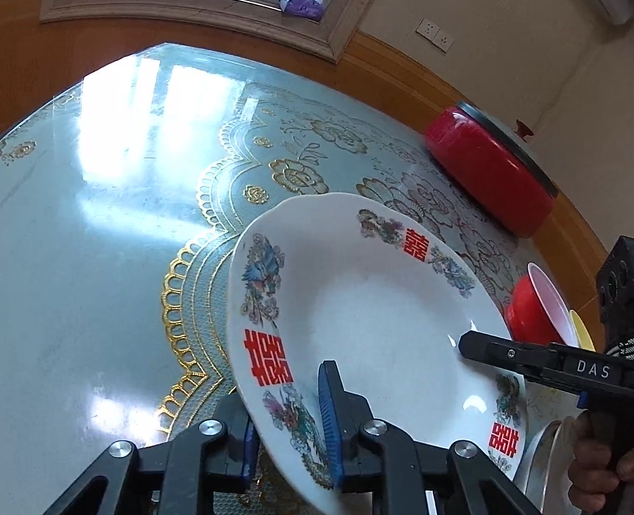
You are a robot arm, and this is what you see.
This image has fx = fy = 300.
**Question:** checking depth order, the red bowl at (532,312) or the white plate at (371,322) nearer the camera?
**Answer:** That's the white plate.

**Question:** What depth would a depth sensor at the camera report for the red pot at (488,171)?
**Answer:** About 461 mm from the camera.

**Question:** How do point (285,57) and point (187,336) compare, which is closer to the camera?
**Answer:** Point (187,336), by the look of it.

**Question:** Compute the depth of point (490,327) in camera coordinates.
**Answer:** Point (490,327) sits about 187 mm away.

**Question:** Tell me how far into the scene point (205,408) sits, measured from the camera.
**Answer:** Estimated at 110 mm.

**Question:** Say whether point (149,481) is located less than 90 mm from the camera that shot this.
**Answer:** yes

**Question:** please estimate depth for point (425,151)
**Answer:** 580 mm, roughly.

